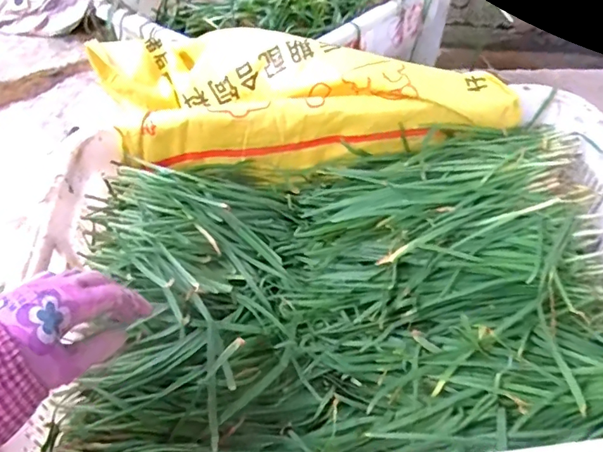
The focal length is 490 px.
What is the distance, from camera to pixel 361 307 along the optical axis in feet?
1.83

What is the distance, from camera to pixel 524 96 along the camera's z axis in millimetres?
661

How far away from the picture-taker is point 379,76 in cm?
63.5

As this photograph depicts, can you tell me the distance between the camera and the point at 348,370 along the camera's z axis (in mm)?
528

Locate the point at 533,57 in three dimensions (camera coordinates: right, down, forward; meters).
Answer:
(0.774, -0.564, 1.647)

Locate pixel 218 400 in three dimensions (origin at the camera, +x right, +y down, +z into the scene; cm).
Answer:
(-8.0, 16.9, 47.6)

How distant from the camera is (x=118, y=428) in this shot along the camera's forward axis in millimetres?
442

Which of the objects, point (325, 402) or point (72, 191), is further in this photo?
point (72, 191)

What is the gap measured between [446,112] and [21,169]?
979 millimetres

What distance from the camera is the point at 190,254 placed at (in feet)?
1.86

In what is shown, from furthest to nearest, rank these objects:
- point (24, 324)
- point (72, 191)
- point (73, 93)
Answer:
point (73, 93) → point (72, 191) → point (24, 324)

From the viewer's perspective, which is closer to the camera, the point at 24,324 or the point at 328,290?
the point at 24,324

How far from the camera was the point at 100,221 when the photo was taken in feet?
1.92

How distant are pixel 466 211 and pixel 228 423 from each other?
361mm

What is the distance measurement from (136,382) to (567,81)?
1.27m

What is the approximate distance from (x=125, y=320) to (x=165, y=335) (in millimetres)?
113

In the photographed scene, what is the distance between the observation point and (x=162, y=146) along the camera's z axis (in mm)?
635

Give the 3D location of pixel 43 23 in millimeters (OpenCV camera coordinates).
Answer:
(-850, -668, 1622)

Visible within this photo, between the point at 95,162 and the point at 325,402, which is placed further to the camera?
the point at 95,162

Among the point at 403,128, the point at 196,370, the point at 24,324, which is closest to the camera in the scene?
the point at 24,324

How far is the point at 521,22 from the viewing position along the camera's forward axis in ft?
5.21

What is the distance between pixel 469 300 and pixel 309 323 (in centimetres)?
18.5

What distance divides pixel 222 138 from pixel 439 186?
0.943ft
